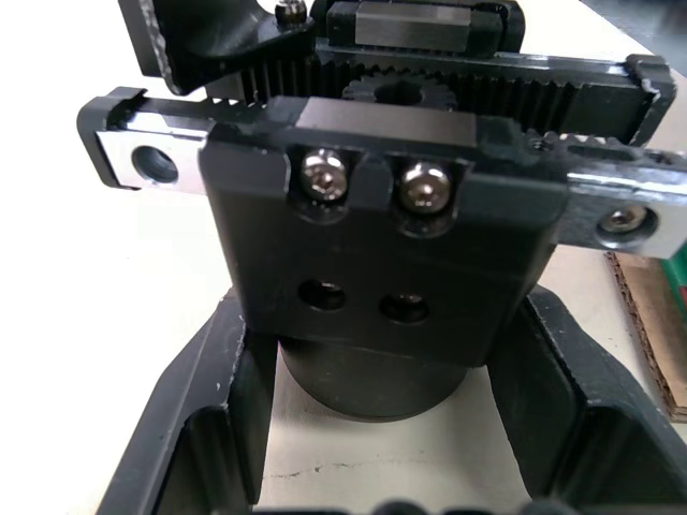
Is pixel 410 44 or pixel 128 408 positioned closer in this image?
pixel 410 44

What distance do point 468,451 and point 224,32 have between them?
87 millimetres

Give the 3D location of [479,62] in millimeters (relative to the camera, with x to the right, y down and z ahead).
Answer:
(20, -29, 64)

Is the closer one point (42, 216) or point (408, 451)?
point (408, 451)

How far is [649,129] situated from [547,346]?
0.037 meters

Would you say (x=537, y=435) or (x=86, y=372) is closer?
(x=537, y=435)

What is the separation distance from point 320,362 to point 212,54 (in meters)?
0.051

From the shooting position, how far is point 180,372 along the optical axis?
0.062m

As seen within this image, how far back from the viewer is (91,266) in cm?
11.7

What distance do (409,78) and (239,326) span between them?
0.046m

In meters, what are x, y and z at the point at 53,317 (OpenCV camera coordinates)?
(-0.073, 0.015, 0.106)

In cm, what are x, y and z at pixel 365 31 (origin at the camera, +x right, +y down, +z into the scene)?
(0.3, -3.5, 6.6)

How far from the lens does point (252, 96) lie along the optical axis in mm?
67

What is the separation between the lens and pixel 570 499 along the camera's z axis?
2.42 inches

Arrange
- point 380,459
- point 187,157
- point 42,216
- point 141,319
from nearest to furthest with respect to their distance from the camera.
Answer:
point 187,157 < point 380,459 < point 141,319 < point 42,216

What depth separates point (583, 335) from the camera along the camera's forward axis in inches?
2.52

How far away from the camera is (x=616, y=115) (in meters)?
0.064

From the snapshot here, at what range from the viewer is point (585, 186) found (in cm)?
5.2

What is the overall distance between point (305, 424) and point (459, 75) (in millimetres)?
72

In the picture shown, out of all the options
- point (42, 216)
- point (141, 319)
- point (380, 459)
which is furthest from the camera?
point (42, 216)

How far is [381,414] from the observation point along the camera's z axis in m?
0.085

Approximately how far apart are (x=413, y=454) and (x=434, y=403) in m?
0.011

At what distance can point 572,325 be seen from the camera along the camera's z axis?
0.065m
